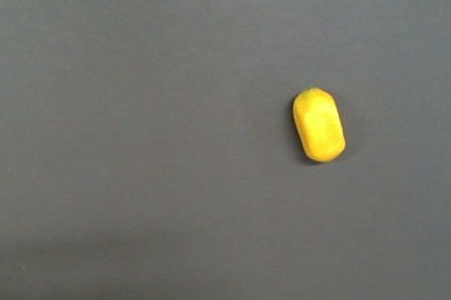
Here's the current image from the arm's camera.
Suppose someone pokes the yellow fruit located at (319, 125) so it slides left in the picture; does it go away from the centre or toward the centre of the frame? toward the centre
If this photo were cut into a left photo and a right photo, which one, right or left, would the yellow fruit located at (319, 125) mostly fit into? right
